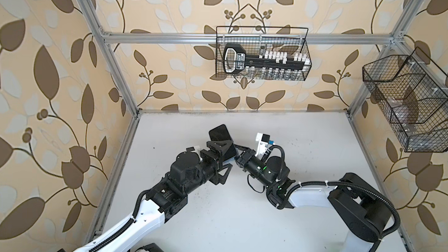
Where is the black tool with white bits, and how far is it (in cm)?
(269, 63), 83.9 cm
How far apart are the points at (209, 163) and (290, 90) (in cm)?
69.8
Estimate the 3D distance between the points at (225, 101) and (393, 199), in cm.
87.9
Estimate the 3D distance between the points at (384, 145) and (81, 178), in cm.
125.6
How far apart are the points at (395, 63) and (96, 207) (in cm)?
137.5
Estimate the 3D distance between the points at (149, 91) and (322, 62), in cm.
85.3
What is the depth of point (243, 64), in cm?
86.4
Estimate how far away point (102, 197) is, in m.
0.976
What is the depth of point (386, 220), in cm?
48.6
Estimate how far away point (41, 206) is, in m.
0.672
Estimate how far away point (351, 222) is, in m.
0.490
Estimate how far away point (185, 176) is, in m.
0.565
